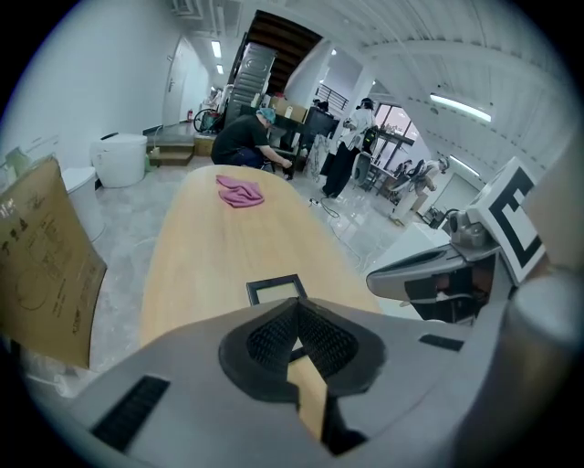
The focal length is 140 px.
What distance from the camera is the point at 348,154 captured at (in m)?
1.617

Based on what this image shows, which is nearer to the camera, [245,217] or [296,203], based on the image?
[245,217]

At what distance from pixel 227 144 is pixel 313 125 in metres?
1.967

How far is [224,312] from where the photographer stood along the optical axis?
199mm

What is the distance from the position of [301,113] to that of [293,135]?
0.439 metres

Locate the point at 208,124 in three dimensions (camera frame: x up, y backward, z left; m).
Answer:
(2.017, -1.962, 1.630)

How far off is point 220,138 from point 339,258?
1.491m

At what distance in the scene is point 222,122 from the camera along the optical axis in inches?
82.44

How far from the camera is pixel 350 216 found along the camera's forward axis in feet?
5.990

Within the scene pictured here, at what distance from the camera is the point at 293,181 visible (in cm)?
206.2

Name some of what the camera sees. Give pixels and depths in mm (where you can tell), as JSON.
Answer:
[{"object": "cardboard box", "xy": [41, 266]}, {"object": "pink cloth", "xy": [239, 193], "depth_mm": 449}]

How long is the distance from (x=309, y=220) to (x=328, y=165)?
2069 millimetres

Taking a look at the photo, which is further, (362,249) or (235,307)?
(362,249)

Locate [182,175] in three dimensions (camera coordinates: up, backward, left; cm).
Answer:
(65.4, -127.3, 129.4)

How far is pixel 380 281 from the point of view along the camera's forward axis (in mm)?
123

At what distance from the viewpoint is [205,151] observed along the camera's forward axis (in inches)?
69.72

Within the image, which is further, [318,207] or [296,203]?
[318,207]

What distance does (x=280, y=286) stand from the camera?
0.264 m
